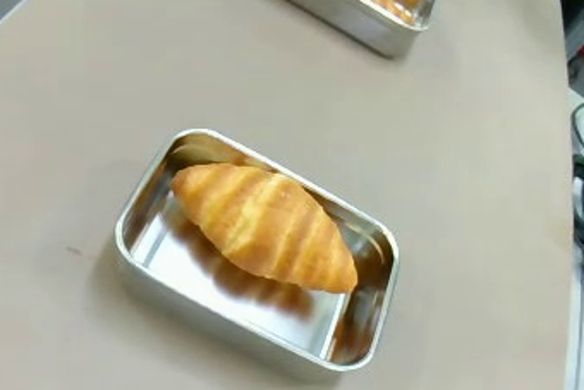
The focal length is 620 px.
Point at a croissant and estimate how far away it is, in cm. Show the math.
Position in the image: (253, 213)
Endpoints: (180, 200), (345, 246)
Size in pixels = √((345 - 180)² + (246 - 200)²) = 171 px
True size ≈ 12.1 cm
Distance = focal length · true size / size in pixels = 620 · 12.1 / 171 = 43.9 cm
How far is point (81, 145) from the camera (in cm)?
46.6
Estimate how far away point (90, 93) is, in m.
0.494
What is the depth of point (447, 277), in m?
0.518
